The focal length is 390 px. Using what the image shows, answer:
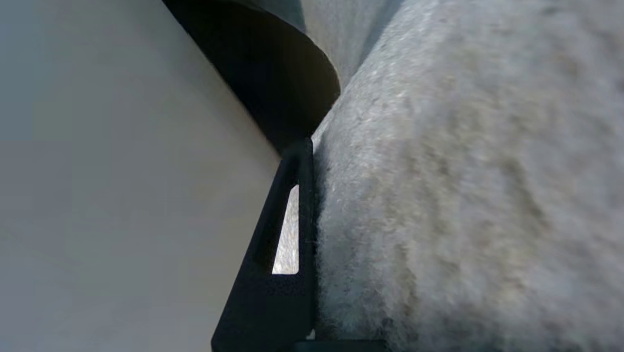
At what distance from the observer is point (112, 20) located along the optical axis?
9.76 inches

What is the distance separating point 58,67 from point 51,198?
88mm

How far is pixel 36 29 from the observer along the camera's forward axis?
0.709 ft

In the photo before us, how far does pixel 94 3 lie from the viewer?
236 mm

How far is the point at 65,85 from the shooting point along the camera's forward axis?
0.241 meters

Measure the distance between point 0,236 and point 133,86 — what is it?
0.128 meters

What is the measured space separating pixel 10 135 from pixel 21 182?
0.107 feet

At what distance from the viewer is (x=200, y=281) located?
40.4 cm

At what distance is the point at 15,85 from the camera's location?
21.9cm

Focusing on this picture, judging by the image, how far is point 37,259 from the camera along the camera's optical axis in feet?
0.878

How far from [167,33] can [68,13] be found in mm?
71

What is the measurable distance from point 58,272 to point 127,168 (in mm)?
89

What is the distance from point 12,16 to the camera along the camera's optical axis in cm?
20.5

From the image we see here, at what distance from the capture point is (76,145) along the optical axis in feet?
0.856

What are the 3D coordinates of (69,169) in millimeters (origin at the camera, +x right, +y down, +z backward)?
(-166, -5, -263)

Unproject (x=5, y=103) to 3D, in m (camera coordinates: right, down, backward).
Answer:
(-0.176, -0.042, -0.218)

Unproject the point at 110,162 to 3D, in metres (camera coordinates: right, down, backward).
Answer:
(-0.149, -0.010, -0.286)

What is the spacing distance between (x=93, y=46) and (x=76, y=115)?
0.046 metres
